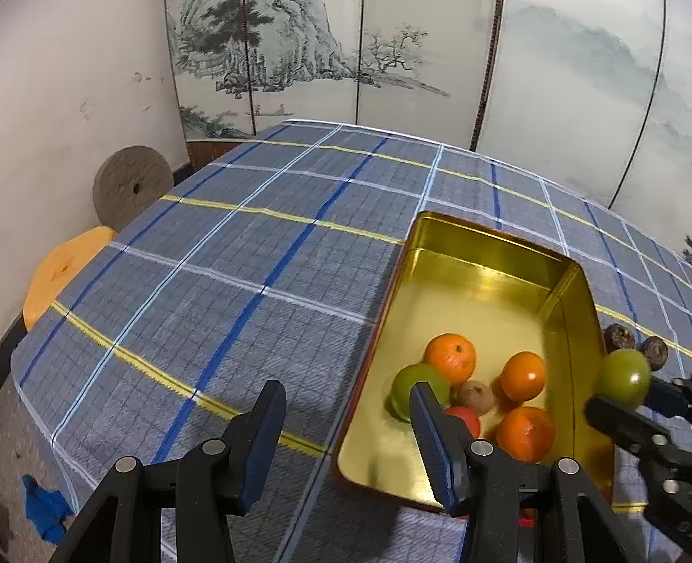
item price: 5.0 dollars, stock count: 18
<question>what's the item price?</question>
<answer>the item price is 5.0 dollars.</answer>
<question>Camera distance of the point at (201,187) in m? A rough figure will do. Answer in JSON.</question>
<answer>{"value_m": 0.40}</answer>
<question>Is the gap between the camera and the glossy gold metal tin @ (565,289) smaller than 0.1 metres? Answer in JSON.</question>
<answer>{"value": false}</answer>
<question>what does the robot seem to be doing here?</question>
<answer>it seems to be moving round fruit-like items into or out of a container.</answer>
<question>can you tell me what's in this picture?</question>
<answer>black robot grippers are around a shiny gold tray of orange, green, red and brown round items on a blue checked tablecloth, with a painted landscape screen behind.</answer>
